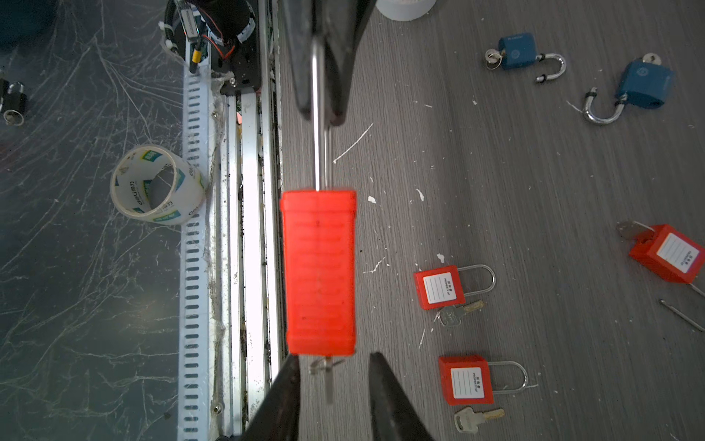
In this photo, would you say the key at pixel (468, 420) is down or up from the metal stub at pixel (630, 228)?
down

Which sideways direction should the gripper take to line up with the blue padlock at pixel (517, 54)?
right

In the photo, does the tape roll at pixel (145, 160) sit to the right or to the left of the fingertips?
left

